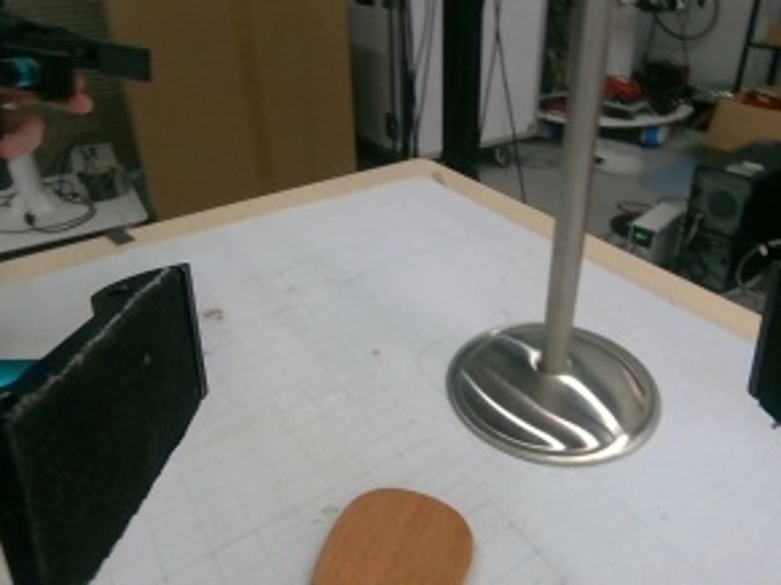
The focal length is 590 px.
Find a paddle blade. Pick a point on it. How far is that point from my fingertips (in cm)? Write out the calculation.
Where the fingertips would meet: at (459, 296), depth ~ 11.2 cm
Paddle blade: at (395, 540), depth ~ 30.5 cm
Forward = object depth - fingertip depth = 30.5 - 11.2 = 19.3 cm
Right of the fingertips ~ -1.8 cm
Down from the fingertips ~ 14.0 cm
Straight-line distance = sqrt(forward**2 + right**2 + down**2) = sqrt(19.3**2 + (-1.8)**2 + 14.0**2) = 23.9 cm
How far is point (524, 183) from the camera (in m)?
2.453
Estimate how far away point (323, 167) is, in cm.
216.6
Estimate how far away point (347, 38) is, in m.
2.005
